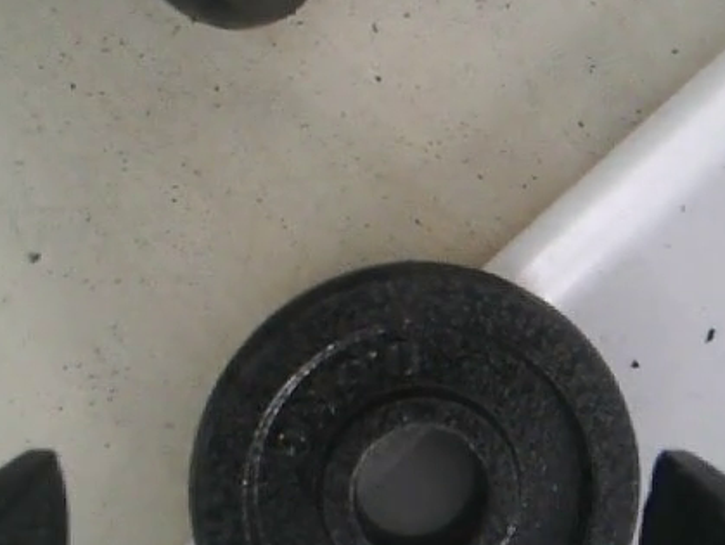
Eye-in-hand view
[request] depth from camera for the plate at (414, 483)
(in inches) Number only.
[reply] 7.2
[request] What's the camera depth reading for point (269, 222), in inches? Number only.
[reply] 7.5
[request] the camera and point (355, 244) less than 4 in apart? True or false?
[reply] False.
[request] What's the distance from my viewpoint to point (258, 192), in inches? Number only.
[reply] 7.5
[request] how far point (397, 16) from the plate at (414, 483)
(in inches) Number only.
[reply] 4.1
